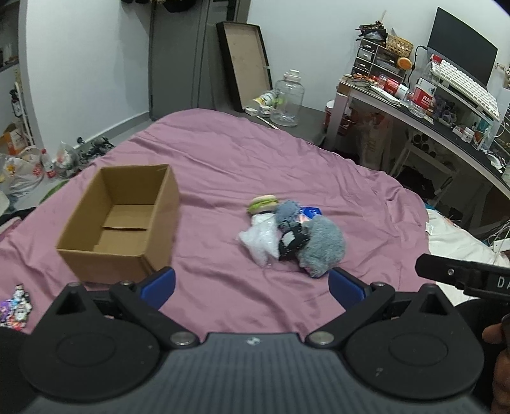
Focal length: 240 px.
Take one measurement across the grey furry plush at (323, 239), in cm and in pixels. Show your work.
Actual size ≈ 8.3 cm
Edge pixels: (299, 261), (338, 227)
Size in the image = sqrt((338 - 299)^2 + (261 - 227)^2) = 52 px
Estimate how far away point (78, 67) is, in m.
0.88
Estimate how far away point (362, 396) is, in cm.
3.6
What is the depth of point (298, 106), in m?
0.82
